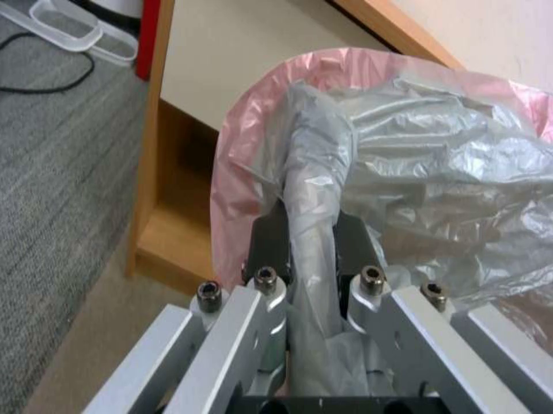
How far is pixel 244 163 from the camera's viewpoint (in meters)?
0.154

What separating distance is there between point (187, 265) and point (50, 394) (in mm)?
207

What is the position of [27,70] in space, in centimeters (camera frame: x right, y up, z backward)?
(-56.4, 23.1, -63.1)

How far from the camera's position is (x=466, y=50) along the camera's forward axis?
0.601 m

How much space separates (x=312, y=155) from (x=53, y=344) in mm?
444

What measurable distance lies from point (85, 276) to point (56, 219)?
3.99 inches

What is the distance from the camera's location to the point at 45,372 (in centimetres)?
36.3

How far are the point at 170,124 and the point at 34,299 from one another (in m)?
0.273

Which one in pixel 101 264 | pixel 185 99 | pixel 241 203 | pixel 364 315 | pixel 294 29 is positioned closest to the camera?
pixel 364 315

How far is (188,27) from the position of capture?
27.8cm

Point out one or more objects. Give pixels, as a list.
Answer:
- garbage bag (415, 167)

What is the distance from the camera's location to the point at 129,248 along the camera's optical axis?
0.441 m

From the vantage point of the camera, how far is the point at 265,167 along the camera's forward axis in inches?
5.87

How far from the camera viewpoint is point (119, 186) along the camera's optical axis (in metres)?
0.575

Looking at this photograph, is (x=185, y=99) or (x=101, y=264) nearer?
(x=185, y=99)

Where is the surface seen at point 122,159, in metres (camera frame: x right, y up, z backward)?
(-0.339, 0.078, -0.618)

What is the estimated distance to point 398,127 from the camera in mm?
165

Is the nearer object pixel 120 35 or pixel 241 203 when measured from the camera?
pixel 241 203
